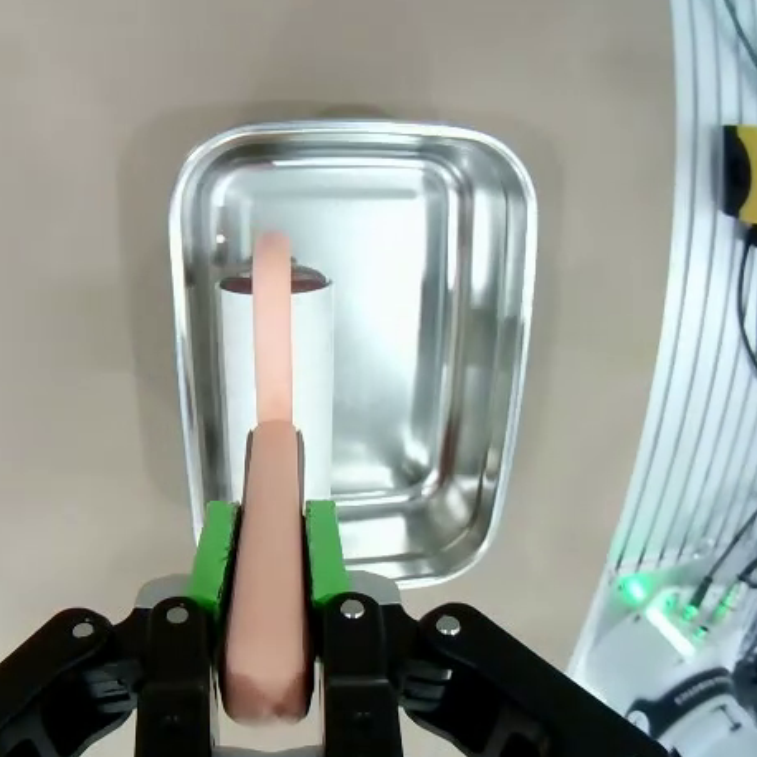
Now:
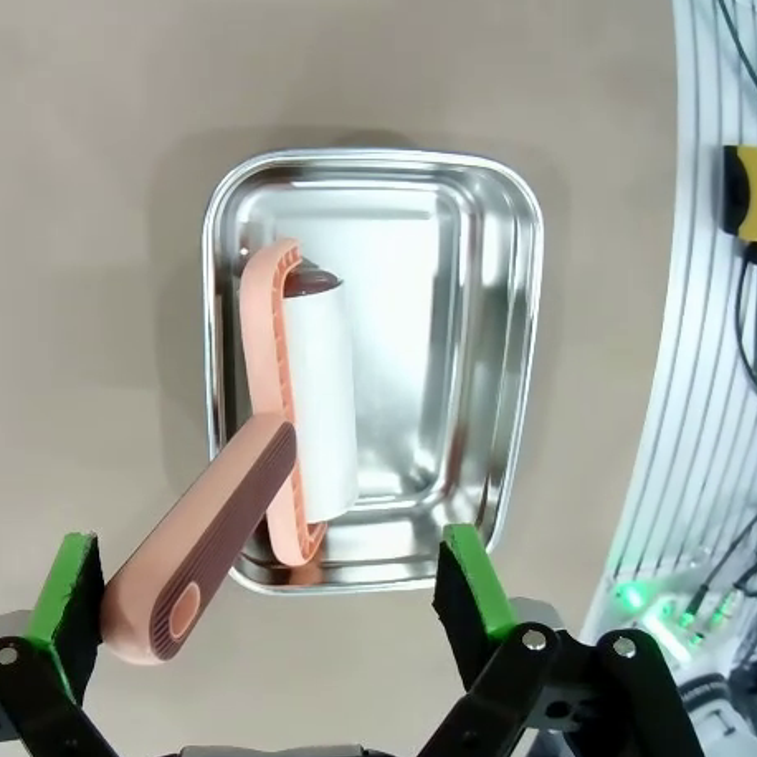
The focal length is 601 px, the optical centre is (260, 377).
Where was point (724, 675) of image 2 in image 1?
[729, 668]
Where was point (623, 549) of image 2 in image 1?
[625, 542]
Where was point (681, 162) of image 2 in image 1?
[680, 143]
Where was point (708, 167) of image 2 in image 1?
[707, 148]
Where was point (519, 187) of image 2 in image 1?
[510, 162]
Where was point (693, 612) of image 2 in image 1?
[696, 604]
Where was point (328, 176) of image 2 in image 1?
[308, 153]
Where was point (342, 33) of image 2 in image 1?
[321, 6]
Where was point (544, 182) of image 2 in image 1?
[538, 159]
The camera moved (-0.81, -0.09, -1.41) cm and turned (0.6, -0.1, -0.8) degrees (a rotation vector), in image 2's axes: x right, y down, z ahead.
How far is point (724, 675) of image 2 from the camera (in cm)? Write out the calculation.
In image 1: (729, 668)
Lens distortion: too large to triangulate
Estimated depth ~ 43.7 cm
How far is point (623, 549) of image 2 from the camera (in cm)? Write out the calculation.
In image 1: (625, 542)
Lens distortion: too large to triangulate
Estimated depth ~ 51.0 cm
